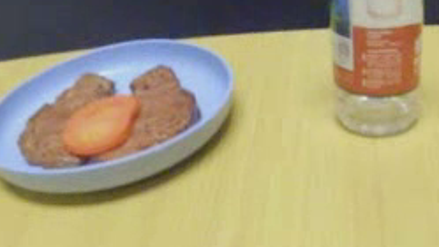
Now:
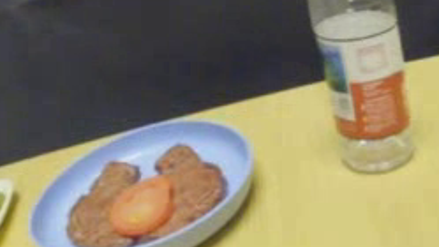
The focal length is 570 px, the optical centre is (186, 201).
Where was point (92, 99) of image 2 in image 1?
[96, 12]
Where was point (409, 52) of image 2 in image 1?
[434, 9]
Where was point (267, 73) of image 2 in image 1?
[281, 11]
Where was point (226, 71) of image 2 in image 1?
[239, 2]
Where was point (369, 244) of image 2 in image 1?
[333, 211]
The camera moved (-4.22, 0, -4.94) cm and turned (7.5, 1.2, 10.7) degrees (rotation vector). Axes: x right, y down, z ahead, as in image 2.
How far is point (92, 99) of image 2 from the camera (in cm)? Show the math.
In image 1: (96, 12)
Lens distortion: too large to triangulate
Estimated depth ≈ 76.9 cm
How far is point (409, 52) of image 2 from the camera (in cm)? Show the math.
In image 1: (434, 9)
Lens distortion: too large to triangulate
Estimated depth ≈ 70.1 cm
